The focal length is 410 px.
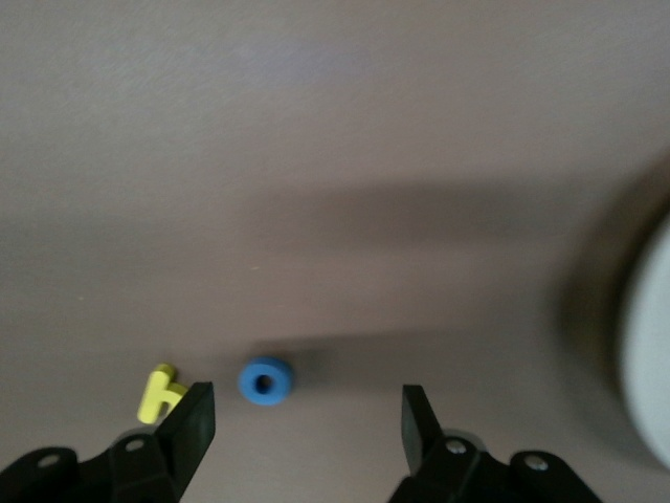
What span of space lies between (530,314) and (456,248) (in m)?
0.051

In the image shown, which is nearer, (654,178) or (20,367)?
(654,178)

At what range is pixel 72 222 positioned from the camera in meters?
0.191

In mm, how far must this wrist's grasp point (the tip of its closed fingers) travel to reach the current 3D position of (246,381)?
54

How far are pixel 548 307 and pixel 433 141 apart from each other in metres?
0.100

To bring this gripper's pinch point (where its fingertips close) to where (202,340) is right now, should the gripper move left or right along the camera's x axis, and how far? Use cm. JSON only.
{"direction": "left", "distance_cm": 5.8}

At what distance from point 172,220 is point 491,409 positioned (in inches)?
7.47

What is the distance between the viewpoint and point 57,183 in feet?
0.612

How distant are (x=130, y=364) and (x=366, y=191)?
15.2 centimetres

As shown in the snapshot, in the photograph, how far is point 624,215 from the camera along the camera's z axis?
0.187 metres

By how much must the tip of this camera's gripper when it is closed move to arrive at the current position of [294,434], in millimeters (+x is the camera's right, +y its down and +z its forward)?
(-13, 39, 57)

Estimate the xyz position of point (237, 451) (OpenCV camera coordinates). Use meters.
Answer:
(-0.056, 0.110, 0.224)

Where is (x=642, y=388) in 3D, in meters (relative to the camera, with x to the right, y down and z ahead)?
(0.139, 0.062, 0.184)

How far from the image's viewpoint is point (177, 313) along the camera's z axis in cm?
20.3

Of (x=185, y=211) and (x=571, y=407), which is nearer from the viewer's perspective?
(x=185, y=211)

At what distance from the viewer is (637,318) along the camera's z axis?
17.2 centimetres

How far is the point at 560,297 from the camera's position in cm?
19.7

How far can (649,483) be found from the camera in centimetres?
22.5

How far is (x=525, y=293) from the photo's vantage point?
0.648 ft

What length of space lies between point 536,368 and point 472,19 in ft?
0.553

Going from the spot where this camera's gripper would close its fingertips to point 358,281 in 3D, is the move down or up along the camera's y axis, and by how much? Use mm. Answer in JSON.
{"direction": "up", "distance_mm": 46}

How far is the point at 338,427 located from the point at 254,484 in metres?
0.062

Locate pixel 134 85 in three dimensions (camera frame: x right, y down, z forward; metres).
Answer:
(-0.089, -0.073, 0.175)

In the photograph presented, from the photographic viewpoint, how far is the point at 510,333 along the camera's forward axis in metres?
0.203

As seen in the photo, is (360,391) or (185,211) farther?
(360,391)
